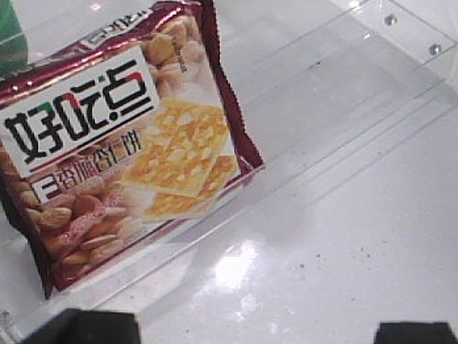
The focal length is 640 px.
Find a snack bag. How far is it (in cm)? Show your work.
Location: (107, 144)
Edge pixels: (0, 199), (228, 85)
Apparent size = √((228 - 0)² + (199 - 85)²) = 255 px
True size ≈ 13.6 cm
Depth = focal length · true size / apparent size = 640 · 13.6 / 255 = 34.1 cm
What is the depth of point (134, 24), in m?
0.33
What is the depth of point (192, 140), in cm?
35.8
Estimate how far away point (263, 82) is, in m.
0.48
